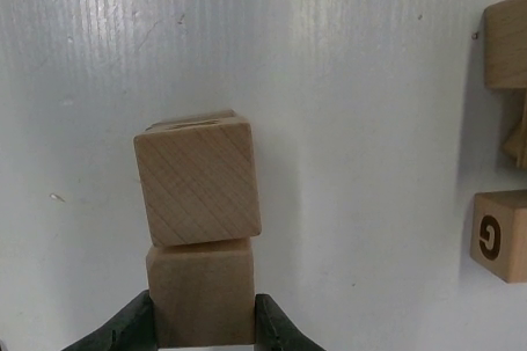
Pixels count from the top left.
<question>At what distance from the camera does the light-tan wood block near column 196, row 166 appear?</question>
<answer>It's about 116 mm away.</answer>
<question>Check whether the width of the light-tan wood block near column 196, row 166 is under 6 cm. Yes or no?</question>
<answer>Yes</answer>
